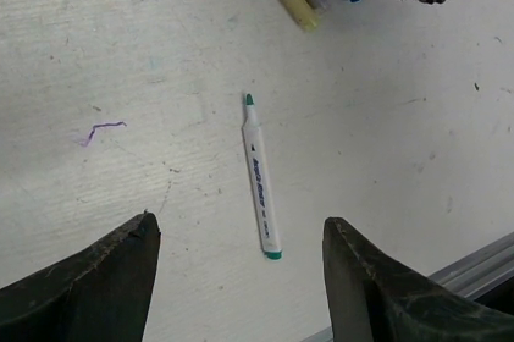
- What advance is still needed to bring the fingertips level with the white pen at <253, 128>? No need to be exact. Reply in plain English.
- The axial distance from the jaws to the white pen at <253, 128> is 0.13 metres.
- How far should you strafe to line up with the small purple scribble? No need to be exact. Reply in plain English.
- The left/right gap between the gripper fingers and the small purple scribble measures 0.09 metres to the left.
- Looking down the gripper's axis, how far ahead of the tips is the small purple scribble? No need to be exact. Reply in plain English.
- To be level with the small purple scribble, the gripper must still advance 0.09 metres.
